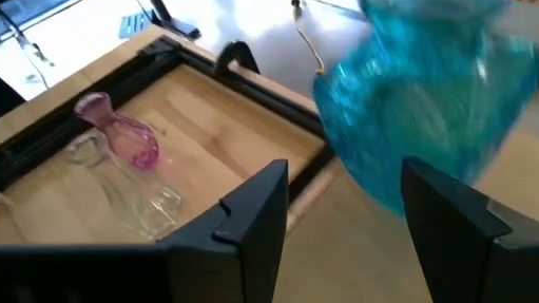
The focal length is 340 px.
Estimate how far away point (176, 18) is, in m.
2.628
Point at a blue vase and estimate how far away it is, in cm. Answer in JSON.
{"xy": [423, 97], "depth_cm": 11.5}
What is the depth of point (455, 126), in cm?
11.3
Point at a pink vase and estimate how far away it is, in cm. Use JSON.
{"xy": [132, 140], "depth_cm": 41.3}
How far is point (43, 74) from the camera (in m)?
2.273
